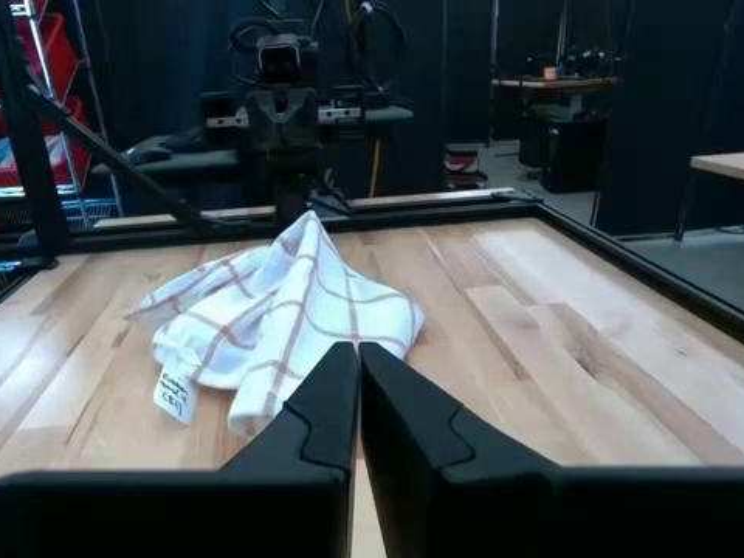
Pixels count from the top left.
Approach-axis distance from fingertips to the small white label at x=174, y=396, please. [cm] Roughly 23.6 cm.
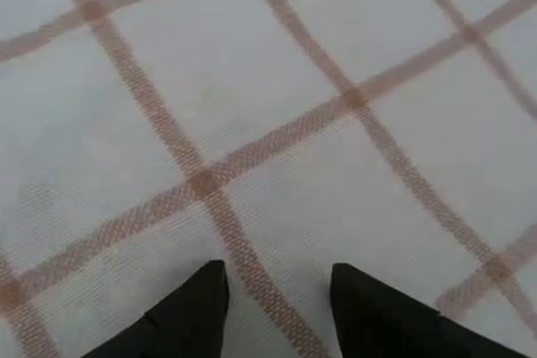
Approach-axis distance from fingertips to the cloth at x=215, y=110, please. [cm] Roughly 3.1 cm.
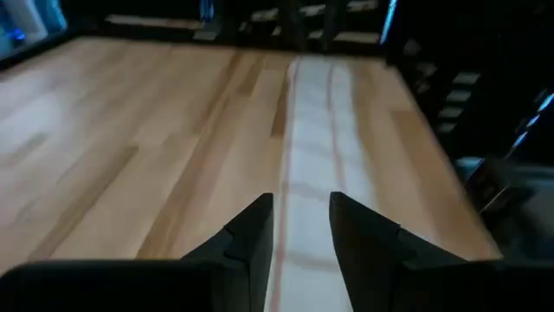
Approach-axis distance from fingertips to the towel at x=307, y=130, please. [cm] Roughly 31.2 cm.
